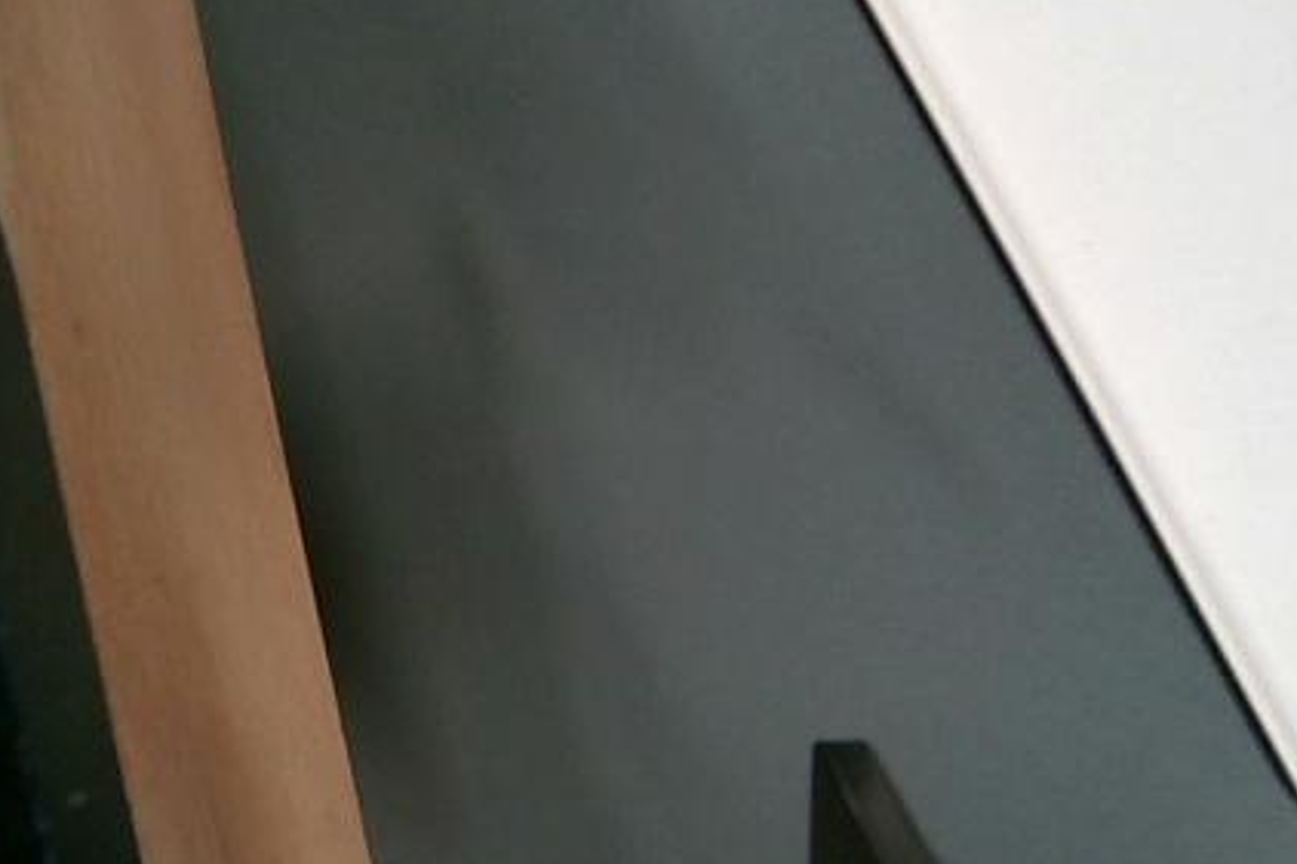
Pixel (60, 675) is two hundred sixty-nine millimetres above the tabletop.
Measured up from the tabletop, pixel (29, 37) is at one hundred ninety-eight millimetres.
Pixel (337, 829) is one hundred seventy millimetres above the tabletop.
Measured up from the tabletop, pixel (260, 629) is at one hundred seventy-seven millimetres.
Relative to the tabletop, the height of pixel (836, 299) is zero millimetres.
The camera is three hundred fifty-two millimetres above the tabletop.
